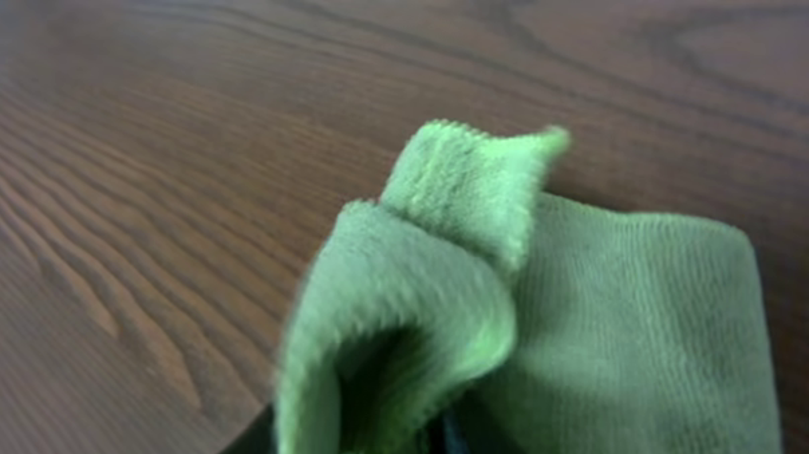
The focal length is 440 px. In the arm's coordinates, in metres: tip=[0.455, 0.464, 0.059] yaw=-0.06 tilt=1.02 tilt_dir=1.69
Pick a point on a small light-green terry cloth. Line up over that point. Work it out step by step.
Small light-green terry cloth: at (551, 336)
Where the gripper would land: (375, 398)
Offset right in the image ≈ 0.043 m
Offset up in the image ≈ 0.027 m
Image right, in the arm's axes = (cos(yaw), sin(yaw)) = (cos(-0.06), sin(-0.06)) = (0.998, -0.060)
Image up, in the arm's axes = (-sin(yaw), cos(yaw)) = (0.060, 0.998)
Move = offset right · image right + offset up · image up = 0.043 · (0.998, -0.060) + 0.027 · (0.060, 0.998) = (0.045, 0.024) m
Target = tip + move = (0.455, 0.464) + (0.045, 0.024) = (0.500, 0.488) m
Distance to move = √(0.045² + 0.024²) = 0.051 m
Lined up already (within 0.02 m)? 0.051 ≥ 0.02, so no
